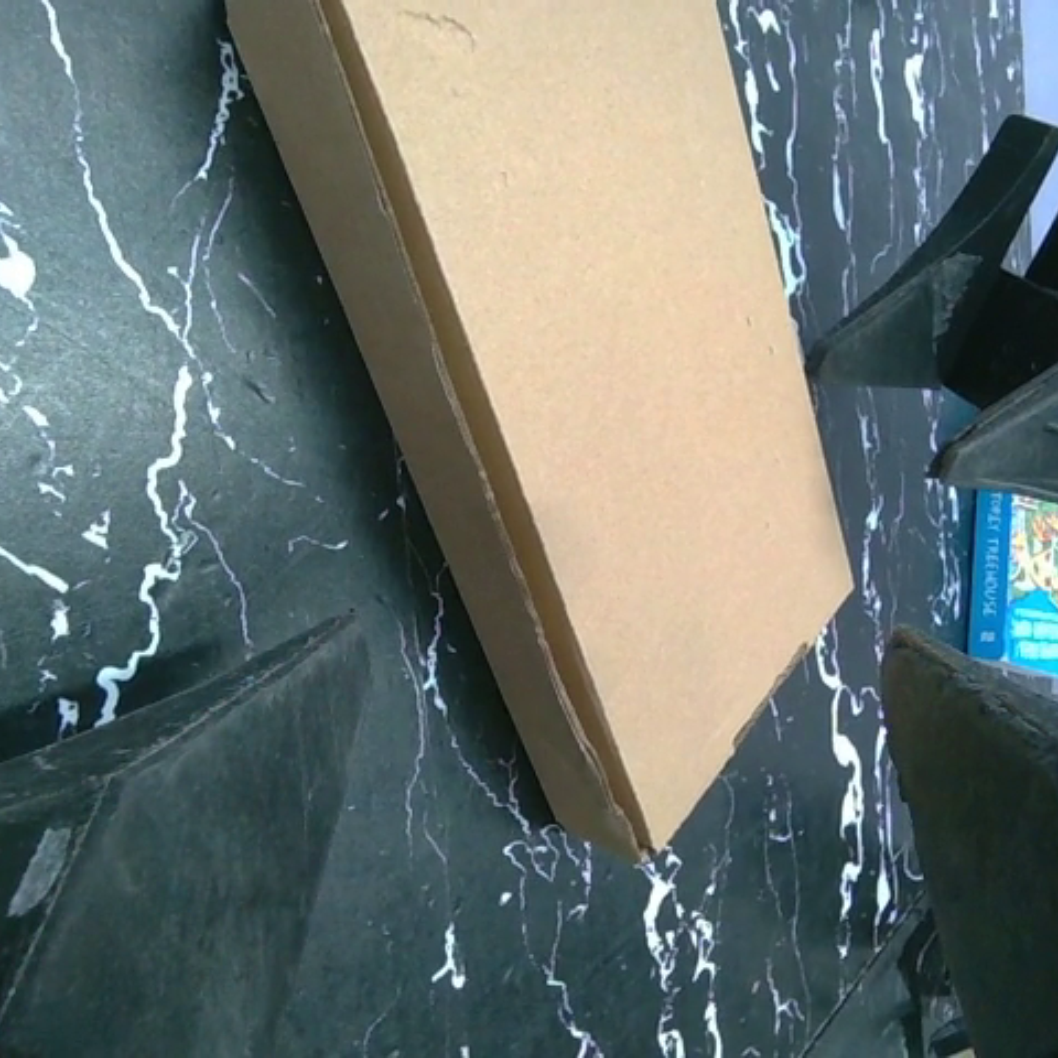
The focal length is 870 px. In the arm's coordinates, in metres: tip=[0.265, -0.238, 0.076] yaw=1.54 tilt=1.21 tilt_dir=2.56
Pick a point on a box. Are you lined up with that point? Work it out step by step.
Box: pixel (525, 181)
Going straight down, the gripper lands at: (388, 630)
Offset right in the picture ≈ 0.004 m
Offset up in the picture ≈ 0.091 m
Picture right, in the arm's axes = (cos(yaw), sin(yaw)) = (cos(1.54), sin(1.54)) = (0.031, 1.000)
Picture up, in the arm's axes = (-sin(yaw), cos(yaw)) = (-1.000, 0.031)
Move = offset right · picture right + offset up · picture up = 0.004 · (0.031, 1.000) + 0.091 · (-1.000, 0.031) = (-0.091, 0.007) m
New position = tip + move = (0.265, -0.238) + (-0.091, 0.007) = (0.174, -0.231) m
Length of the move = √((-0.091)² + 0.007²) = 0.091 m
Lined up (within 0.02 m)? 0.091 ≥ 0.02, so no
